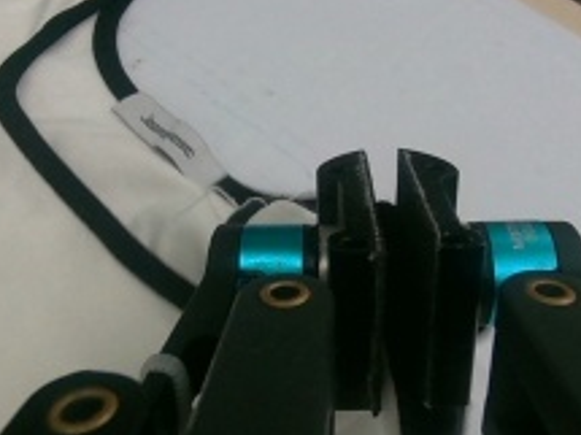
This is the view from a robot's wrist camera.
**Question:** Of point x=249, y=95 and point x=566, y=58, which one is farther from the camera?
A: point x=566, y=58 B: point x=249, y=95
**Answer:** A

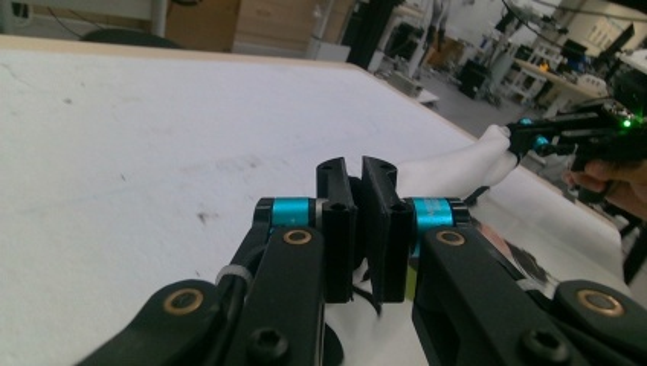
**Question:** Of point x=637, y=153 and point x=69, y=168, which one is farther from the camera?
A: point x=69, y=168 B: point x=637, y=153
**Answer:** B

